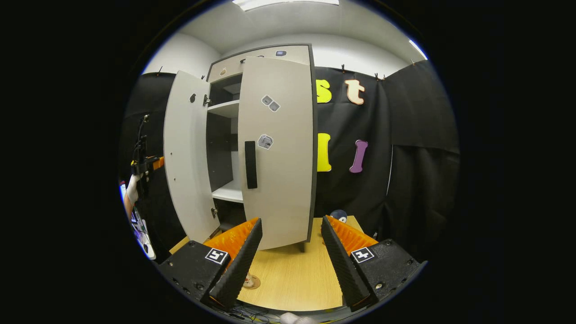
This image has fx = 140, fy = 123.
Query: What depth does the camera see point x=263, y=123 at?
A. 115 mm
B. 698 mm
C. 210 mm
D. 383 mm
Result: D
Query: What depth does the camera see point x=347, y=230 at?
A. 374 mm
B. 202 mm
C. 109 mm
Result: C
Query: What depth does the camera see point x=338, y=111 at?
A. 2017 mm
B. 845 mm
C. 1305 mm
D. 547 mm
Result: B
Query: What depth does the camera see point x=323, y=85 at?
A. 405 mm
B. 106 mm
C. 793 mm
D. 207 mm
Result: C
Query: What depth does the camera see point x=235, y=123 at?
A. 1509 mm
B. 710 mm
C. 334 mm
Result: B
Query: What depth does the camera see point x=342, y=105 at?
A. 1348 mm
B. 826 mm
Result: B
